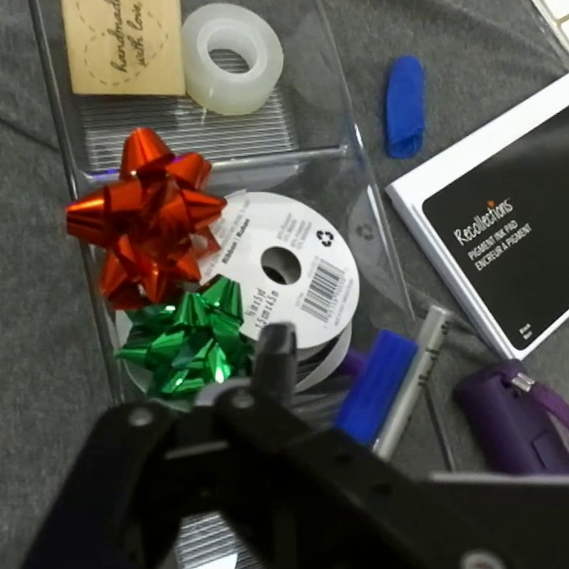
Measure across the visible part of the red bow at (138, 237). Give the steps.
True span ≈ 6.1 cm
Opposite edges: (99, 282), (206, 160)
Span in the image = √((206 - 99)² + (282 - 160)²) = 162 px
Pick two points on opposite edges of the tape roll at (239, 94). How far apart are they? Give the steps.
True span ≈ 5.2 cm
Opposite edges: (183, 61), (284, 57)
Span in the image = √((284 - 183)² + (61 - 57)²) = 101 px
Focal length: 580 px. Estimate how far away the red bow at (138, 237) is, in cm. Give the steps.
Distance = focal length × true span / span in the image = 580 × 6.1 / 162 = 21.8 cm
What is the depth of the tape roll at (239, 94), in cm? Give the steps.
Distance = focal length × true span / span in the image = 580 × 5.2 / 101 = 29.9 cm
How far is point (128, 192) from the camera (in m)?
0.20
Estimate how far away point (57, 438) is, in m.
0.24
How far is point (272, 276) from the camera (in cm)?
26.4
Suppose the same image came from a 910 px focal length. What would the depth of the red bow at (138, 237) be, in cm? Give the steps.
Distance = focal length × true span / span in the image = 910 × 6.1 / 162 = 34.3 cm
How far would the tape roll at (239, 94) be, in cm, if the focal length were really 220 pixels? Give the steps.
Distance = focal length × true span / span in the image = 220 × 5.2 / 101 = 11.3 cm
